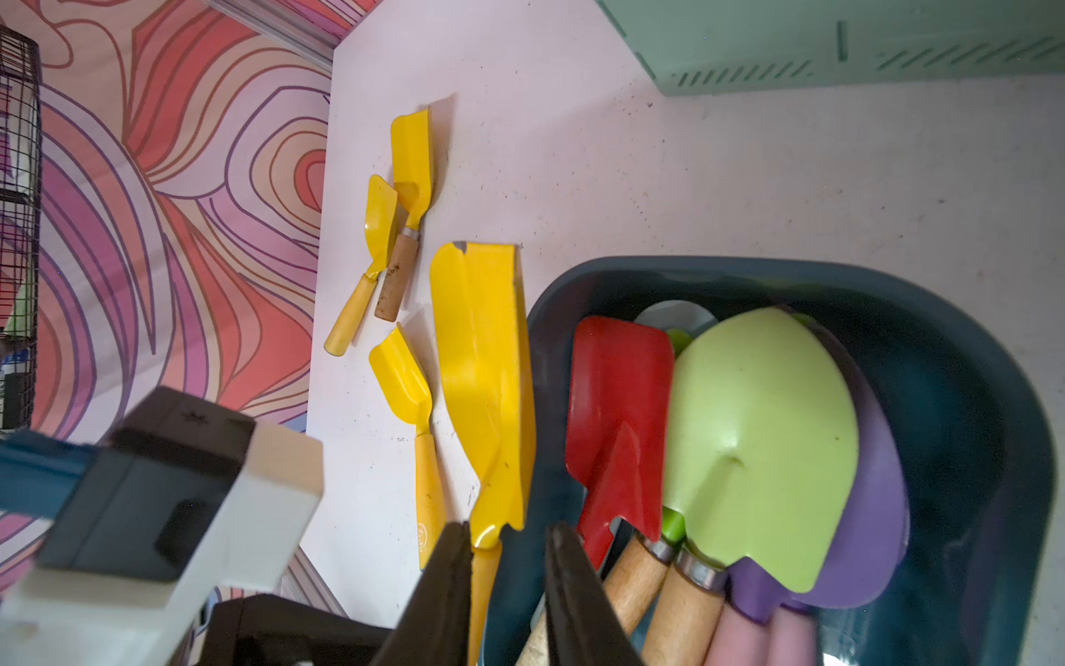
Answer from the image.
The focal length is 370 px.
* **true length of the lime-green blade @ (763, 426) (inches):** 3.8
